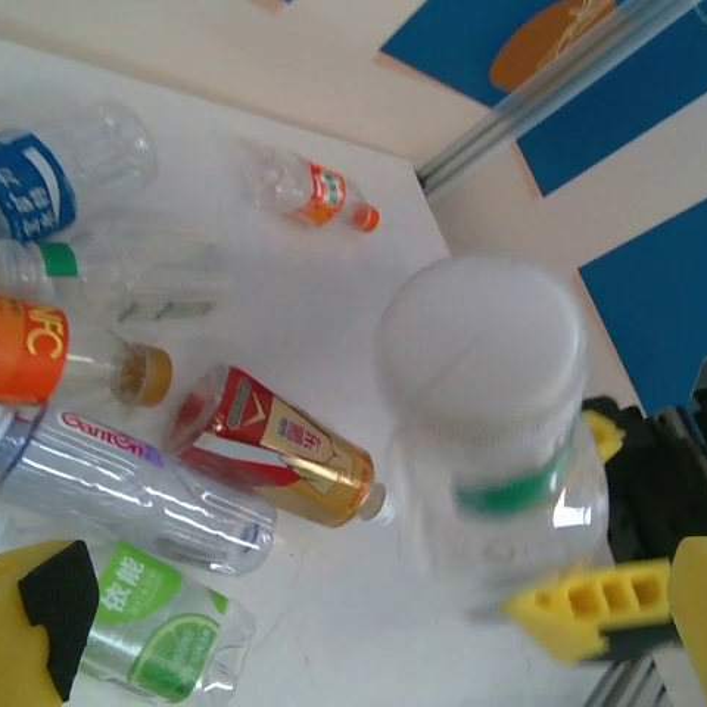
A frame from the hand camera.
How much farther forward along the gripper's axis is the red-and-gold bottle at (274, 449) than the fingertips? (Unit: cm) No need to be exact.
That'd be 24 cm.

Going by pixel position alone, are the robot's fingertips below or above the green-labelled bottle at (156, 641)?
In the image, the robot's fingertips are above the green-labelled bottle at (156, 641).

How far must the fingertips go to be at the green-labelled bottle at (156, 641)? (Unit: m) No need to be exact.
0.24 m from the fingertips.

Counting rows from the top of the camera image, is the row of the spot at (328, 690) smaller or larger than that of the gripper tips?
The row number is larger for the spot at (328, 690).

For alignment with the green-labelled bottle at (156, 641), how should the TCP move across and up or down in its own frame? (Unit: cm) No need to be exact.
Move the gripper 11 cm to the left and 18 cm down.

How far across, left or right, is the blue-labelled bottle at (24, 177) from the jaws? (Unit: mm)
Estimate: 206 mm to the left.

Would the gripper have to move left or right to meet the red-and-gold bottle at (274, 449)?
Left, judging by the image.

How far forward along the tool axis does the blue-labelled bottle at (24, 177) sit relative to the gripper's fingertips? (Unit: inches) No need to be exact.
The blue-labelled bottle at (24, 177): 11 in.

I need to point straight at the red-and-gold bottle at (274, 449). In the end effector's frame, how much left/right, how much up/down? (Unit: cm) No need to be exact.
In the gripper's own frame, pointing the fingers straight at the red-and-gold bottle at (274, 449) calls for a shift of 7 cm to the left and 15 cm down.

